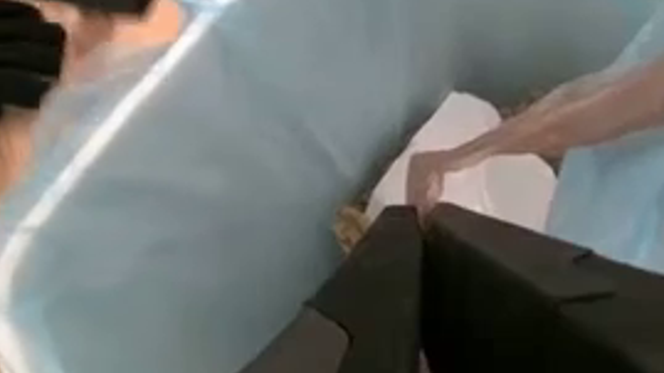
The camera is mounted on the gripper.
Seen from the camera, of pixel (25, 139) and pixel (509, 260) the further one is pixel (25, 139).
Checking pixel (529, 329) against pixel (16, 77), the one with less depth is pixel (529, 329).
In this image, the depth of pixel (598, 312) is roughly 0.065 meters.
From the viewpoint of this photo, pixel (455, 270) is 0.084 meters away.
